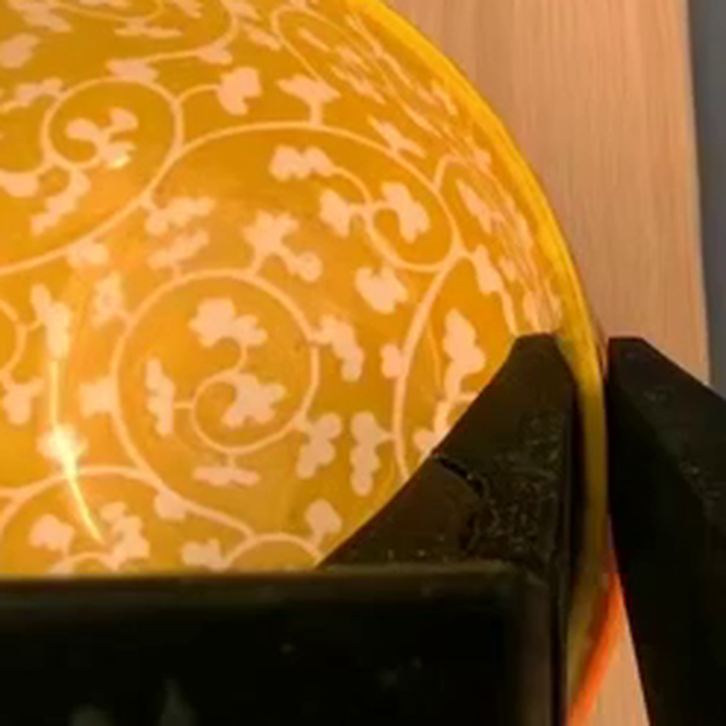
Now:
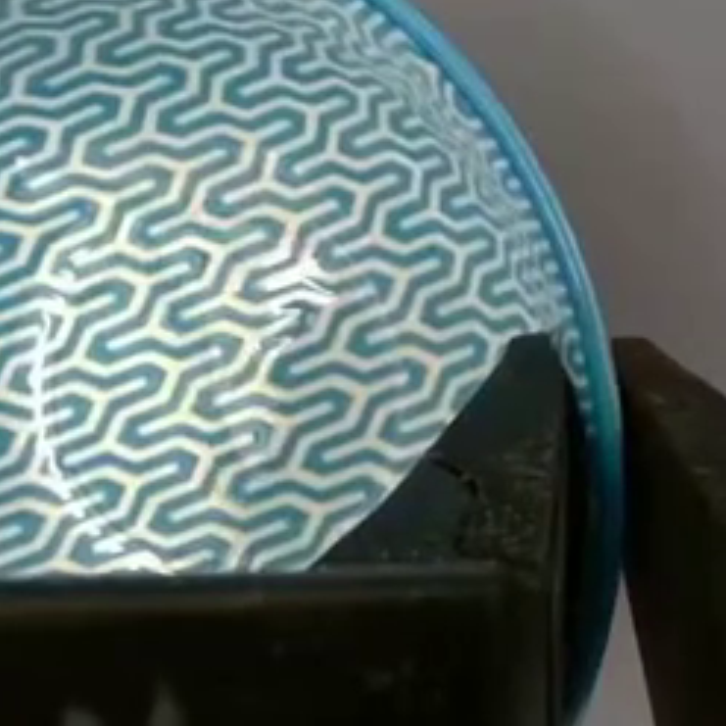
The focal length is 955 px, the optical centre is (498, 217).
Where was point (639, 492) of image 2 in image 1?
on the gripper
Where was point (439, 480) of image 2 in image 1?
on the gripper
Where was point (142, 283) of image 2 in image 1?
out of view
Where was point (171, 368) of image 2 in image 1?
out of view
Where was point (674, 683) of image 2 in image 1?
on the gripper
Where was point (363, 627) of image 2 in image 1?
on the gripper
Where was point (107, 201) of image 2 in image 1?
out of view
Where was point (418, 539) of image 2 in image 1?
on the gripper
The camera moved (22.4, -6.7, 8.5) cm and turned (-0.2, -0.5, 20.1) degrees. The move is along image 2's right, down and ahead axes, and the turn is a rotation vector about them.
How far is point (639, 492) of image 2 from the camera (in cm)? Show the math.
Same point in image 1: it moves with the camera, so can't triangulate
Depth ≈ 8.2 cm
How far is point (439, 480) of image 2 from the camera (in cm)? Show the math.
Same point in image 1: it moves with the camera, so can't triangulate
Depth ≈ 7.2 cm
